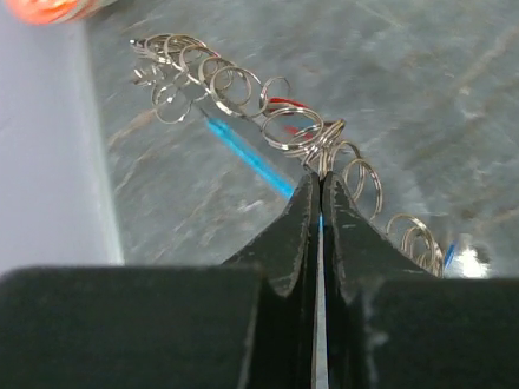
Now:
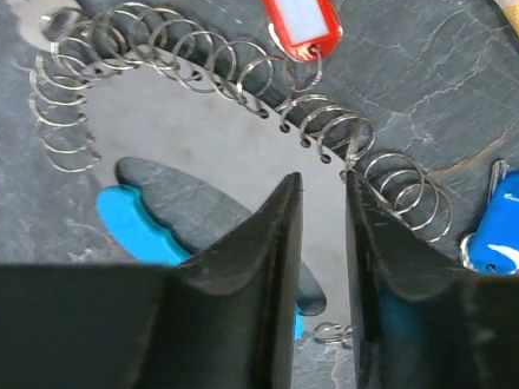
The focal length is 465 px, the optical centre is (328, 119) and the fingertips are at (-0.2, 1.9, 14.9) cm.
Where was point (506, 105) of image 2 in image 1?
out of view
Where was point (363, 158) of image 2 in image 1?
[494, 178]
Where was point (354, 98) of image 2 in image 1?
[503, 137]
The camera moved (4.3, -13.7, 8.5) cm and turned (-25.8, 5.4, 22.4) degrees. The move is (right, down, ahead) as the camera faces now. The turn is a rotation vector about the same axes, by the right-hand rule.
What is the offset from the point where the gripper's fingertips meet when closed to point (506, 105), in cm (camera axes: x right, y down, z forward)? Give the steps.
Same point in image 1: out of view, so can't triangulate
Estimated depth: about 15.8 cm
Right of the camera = (x - centre x) * depth / focal length = (506 - 328) * 15.8 / 465 = 6.0 cm
Down from the camera = (y - centre y) * depth / focal length = (105 - 119) * 15.8 / 465 = -0.5 cm
From the fingertips = (right, down, depth) - fingertips = (6.0, -0.5, 15.8) - (-0.2, 1.9, 14.9) = (6.2, -2.4, 0.9) cm
Between the fingers? no
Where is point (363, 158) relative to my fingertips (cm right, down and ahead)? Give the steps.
Same point in image 1: (494, 178)
Lens distortion: small
With the camera's turn undone = (494, 178) rotated by (25.8, -5.4, -22.4) degrees = (425, -95)
Parallax in y = -95 - 158 = -253 px
Pixels from centre = -95 - 119 = -214 px
Depth = (focal length * move down - pixels from centre * move ahead) / parallax = (465 * (-13.7) - (-214) * 8.5) / (-253) = (-6370.5 - (-1819)) / (-253) = -4551.5 / (-253) = 18.0 cm
Right of the camera = (x - centre x) * depth / focal length = (363 - 328) * 18.0 / 465 = 1.4 cm
Down from the camera = (y - centre y) * depth / focal length = (158 - 119) * 18.0 / 465 = 1.5 cm
From the fingertips = (right, down, depth) - fingertips = (1.4, 1.5, 18.0) - (-0.2, 1.9, 14.9) = (1.6, -0.4, 3.1) cm
Between the fingers? no
